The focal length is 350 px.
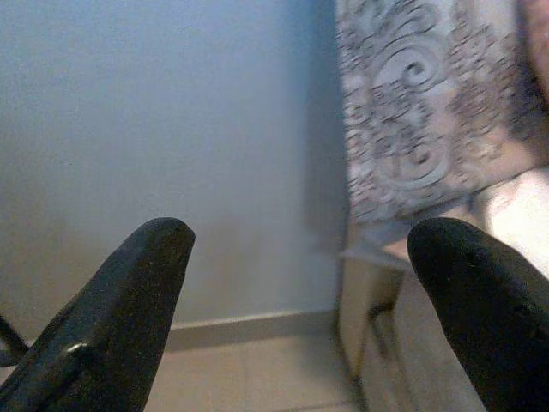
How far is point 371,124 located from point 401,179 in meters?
0.06

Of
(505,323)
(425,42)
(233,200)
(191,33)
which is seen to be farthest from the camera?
(233,200)

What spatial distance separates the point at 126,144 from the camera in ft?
1.69

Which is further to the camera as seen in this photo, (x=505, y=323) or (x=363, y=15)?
(x=363, y=15)

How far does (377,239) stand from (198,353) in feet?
2.17

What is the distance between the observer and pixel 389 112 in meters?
0.31

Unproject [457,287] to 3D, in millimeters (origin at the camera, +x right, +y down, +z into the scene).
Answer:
(42, 19, 81)

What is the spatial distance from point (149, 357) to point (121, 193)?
541 mm

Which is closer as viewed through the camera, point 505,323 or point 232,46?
point 505,323

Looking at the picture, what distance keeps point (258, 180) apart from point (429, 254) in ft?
1.59

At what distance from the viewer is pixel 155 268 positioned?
0.08 m

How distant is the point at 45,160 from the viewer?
519mm

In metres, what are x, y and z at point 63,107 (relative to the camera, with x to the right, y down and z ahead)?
(-0.293, -0.135, 0.477)

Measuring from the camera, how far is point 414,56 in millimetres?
290

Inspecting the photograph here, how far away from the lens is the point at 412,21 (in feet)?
0.93

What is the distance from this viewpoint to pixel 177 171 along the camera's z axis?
1.801 ft

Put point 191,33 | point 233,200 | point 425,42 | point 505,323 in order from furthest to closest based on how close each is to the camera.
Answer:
point 233,200 → point 191,33 → point 425,42 → point 505,323

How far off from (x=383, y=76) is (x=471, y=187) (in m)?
0.13

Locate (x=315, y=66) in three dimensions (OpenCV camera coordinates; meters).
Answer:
(0.054, -0.187, 0.468)

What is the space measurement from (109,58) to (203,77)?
4.77 inches

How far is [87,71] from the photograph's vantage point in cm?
45.3

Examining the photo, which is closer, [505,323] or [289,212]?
[505,323]

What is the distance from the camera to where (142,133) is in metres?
0.51
